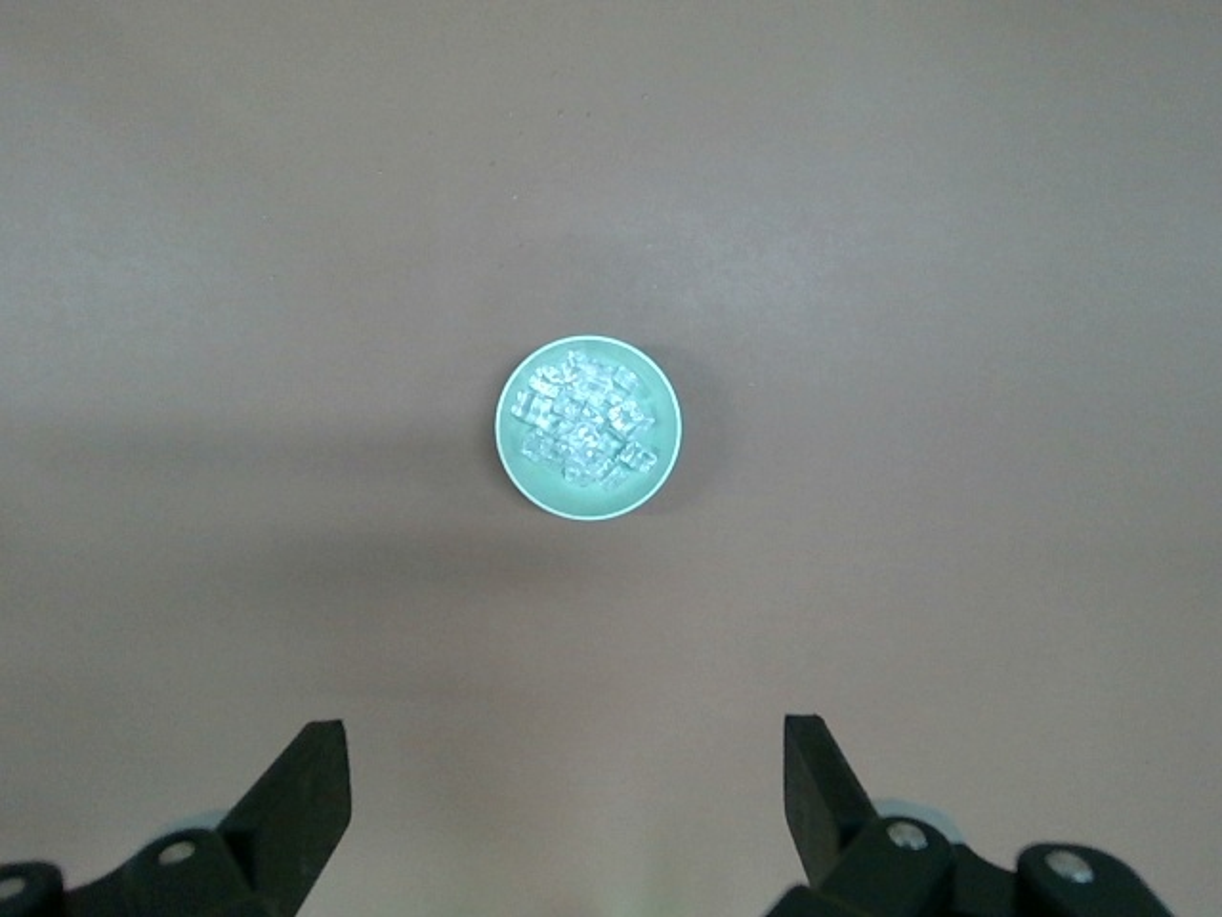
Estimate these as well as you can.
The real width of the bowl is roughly 0.137 m.
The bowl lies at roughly 0.569 m from the camera.
